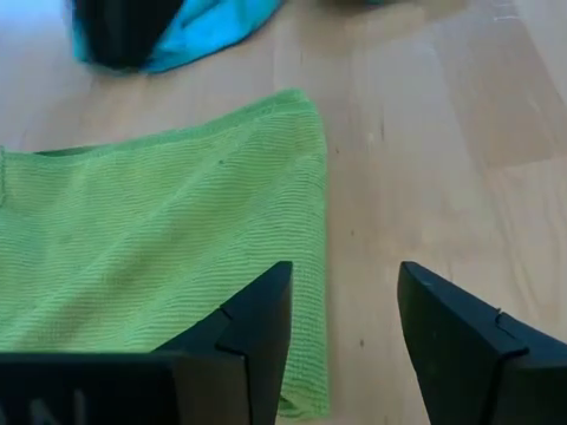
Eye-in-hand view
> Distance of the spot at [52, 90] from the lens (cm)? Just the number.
30.2
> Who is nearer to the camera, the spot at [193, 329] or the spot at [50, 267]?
spot at [193, 329]
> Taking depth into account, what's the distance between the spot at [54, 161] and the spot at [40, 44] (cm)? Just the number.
17.1
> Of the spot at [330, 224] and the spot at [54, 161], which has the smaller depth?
spot at [330, 224]
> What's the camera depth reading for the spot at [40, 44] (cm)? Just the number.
34.5
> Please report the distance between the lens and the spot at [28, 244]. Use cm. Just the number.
22.0
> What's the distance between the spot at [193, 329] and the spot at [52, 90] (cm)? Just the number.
30.5
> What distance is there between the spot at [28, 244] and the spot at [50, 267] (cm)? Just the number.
2.3
